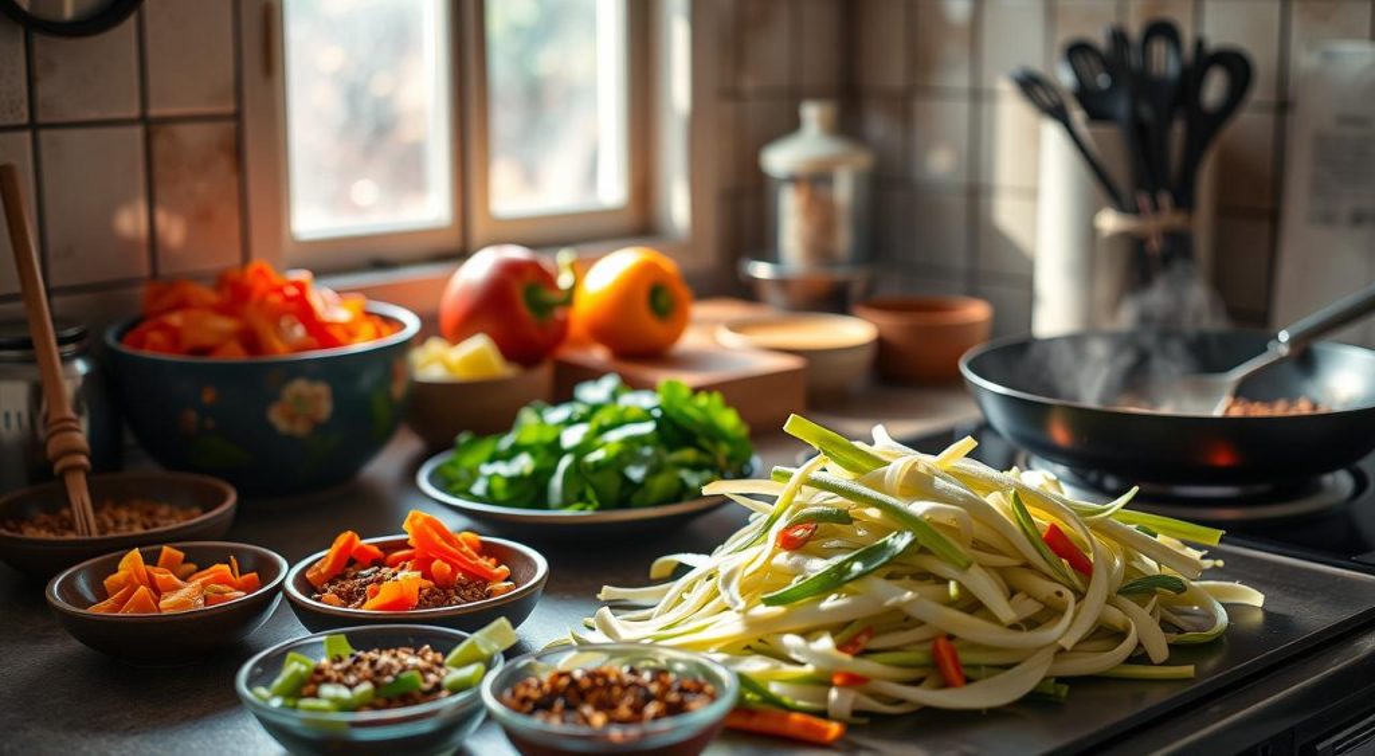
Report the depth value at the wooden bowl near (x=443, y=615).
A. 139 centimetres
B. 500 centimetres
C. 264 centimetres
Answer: A
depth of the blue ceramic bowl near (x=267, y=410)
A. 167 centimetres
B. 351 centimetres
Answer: A
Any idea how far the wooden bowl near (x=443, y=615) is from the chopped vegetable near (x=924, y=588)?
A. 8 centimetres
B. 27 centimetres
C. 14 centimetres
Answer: B
